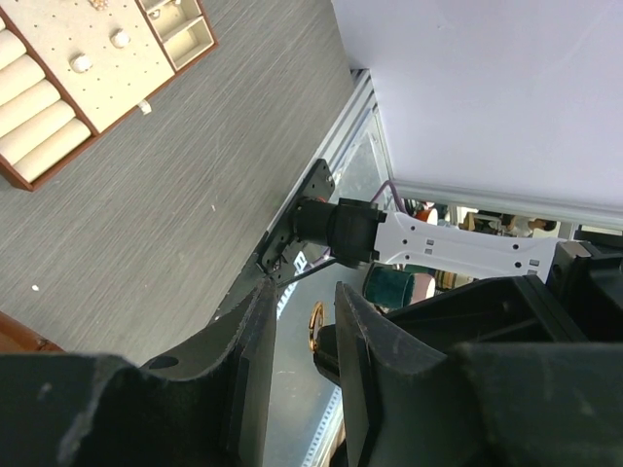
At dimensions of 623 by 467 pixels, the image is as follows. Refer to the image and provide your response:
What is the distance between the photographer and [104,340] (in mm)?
345

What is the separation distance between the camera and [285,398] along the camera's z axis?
25.68 inches

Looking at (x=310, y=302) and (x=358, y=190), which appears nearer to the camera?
(x=310, y=302)

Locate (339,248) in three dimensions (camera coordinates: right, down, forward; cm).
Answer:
(3.5, 1.7, 49.6)

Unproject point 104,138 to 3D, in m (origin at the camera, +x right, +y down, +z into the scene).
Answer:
(-0.170, -0.079, 0.311)

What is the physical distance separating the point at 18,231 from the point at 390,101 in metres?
0.63

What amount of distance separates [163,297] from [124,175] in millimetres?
131

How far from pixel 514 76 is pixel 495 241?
1.097 feet

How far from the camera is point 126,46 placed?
28.7 cm

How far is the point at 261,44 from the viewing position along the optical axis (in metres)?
0.44

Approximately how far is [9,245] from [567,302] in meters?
0.33

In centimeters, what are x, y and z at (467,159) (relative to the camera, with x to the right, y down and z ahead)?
(30.8, -15.2, 75.5)

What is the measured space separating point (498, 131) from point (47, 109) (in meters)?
0.67

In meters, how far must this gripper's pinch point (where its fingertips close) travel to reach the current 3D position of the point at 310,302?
0.52

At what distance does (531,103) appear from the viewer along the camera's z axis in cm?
60.7

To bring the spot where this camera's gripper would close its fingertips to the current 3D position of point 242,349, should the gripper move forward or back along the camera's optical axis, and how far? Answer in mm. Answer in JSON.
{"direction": "back", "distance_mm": 72}

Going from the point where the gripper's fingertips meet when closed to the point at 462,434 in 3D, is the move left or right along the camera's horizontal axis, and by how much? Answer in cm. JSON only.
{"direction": "right", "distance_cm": 1.7}

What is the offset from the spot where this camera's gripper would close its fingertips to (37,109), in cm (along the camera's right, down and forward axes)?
(-17.8, -10.2, 10.0)

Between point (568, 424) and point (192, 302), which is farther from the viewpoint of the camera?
point (192, 302)

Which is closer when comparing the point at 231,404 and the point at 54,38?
the point at 231,404

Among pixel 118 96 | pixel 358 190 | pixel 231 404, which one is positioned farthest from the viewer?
pixel 358 190

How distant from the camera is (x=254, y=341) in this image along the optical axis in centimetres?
8.6

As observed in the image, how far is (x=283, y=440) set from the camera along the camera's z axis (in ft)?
2.21

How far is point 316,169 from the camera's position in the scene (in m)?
0.58

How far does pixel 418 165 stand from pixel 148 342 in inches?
25.70

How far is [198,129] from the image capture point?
0.39 metres

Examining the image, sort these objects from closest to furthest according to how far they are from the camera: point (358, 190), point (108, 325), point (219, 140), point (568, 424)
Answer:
1. point (568, 424)
2. point (108, 325)
3. point (219, 140)
4. point (358, 190)
